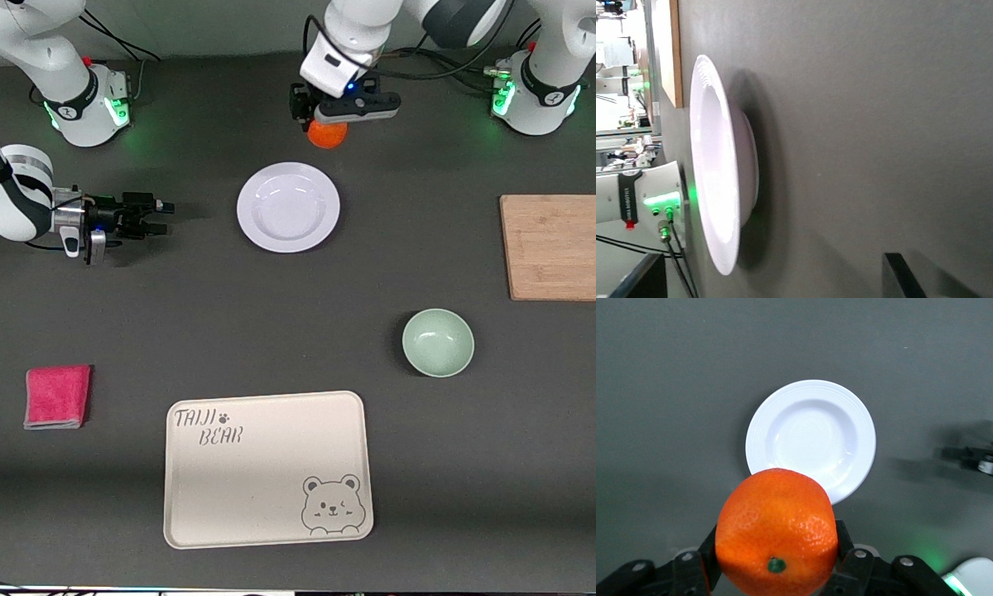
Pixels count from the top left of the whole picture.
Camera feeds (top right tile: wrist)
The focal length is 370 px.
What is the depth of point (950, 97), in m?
0.132
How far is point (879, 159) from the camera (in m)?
0.172
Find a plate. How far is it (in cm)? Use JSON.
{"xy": [713, 202], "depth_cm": 43.3}
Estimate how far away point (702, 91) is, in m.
0.409
